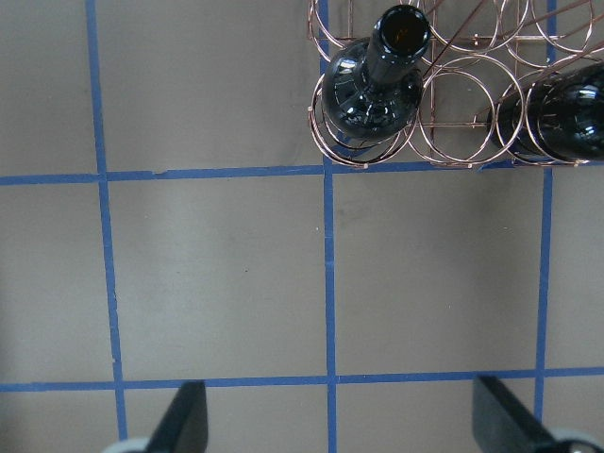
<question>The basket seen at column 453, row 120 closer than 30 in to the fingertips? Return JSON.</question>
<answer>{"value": true}</answer>
